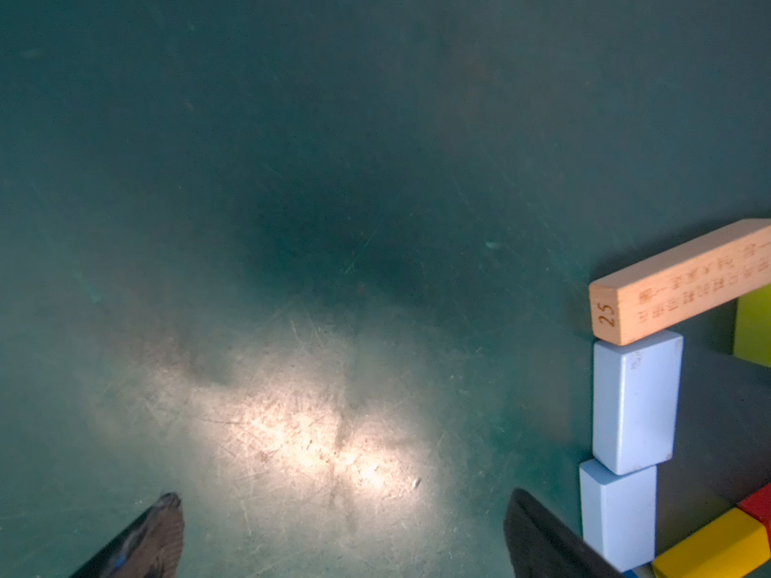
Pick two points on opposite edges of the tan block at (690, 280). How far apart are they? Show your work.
Physical span ≈ 2.8 cm
Opposite edges: (676, 246), (703, 312)
Span in pixels = sqrt((703 - 676)^2 + (312 - 246)^2) = 71 px
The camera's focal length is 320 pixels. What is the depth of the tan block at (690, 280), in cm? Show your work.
Depth = focal length * physical span / span in pixels = 320 * 2.8 / 71 = 12.6 cm
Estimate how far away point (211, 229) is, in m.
0.112
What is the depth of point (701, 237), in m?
0.137
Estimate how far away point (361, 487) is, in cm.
14.8
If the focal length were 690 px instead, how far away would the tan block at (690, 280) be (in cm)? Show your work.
Depth = focal length * physical span / span in pixels = 690 * 2.8 / 71 = 27.2 cm
